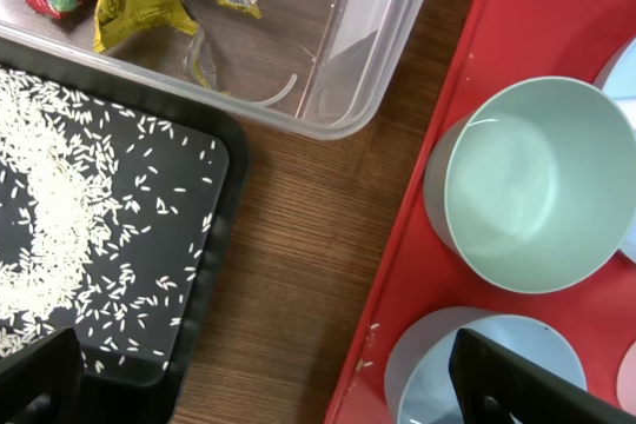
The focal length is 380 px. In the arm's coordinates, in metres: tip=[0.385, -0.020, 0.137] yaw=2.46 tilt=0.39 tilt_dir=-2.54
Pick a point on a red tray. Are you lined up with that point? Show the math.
Red tray: at (529, 37)
Where the gripper would land: (240, 247)
Gap right in the image ≈ 0.185 m
Gap up in the image ≈ 0.136 m
Image right, in the arm's axes = (cos(yaw), sin(yaw)) = (cos(2.46), sin(2.46)) = (-0.777, 0.630)
Image up, in the arm's axes = (-sin(yaw), cos(yaw)) = (-0.630, -0.777)
Move = gap right · image right + gap up · image up = 0.185 · (-0.777, 0.630) + 0.136 · (-0.630, -0.777) = (-0.229, 0.011) m
New position = tip + move = (0.385, -0.020) + (-0.229, 0.011) = (0.156, -0.009) m
Distance to move = √((-0.229)² + 0.011²) = 0.229 m
Lined up (within 0.02 m)? 0.229 ≥ 0.02, so no
